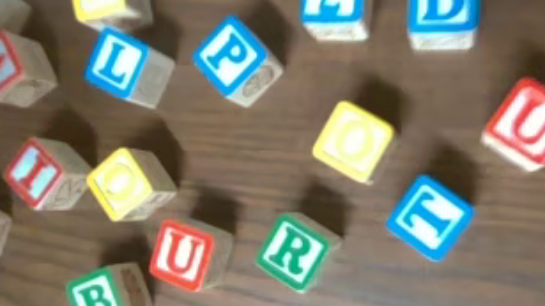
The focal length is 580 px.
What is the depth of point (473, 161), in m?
0.29
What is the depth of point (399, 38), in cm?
29.4
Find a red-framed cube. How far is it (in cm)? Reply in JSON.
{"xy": [531, 126], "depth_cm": 25.3}
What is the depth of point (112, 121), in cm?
33.6
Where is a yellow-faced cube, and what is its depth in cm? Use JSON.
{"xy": [358, 135], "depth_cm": 27.1}
